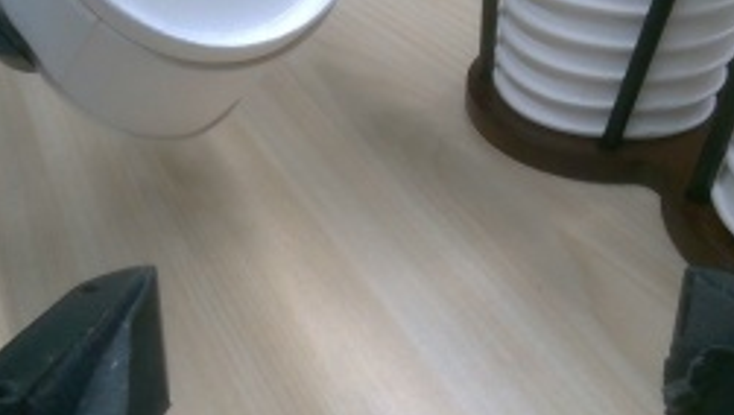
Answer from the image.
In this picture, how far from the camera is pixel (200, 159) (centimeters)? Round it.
26cm
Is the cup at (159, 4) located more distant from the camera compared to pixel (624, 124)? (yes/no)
no
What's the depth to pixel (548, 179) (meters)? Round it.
0.24m
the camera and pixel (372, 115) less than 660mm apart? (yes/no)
yes
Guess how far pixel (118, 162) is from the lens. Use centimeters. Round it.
26cm
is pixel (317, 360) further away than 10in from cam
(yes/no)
no
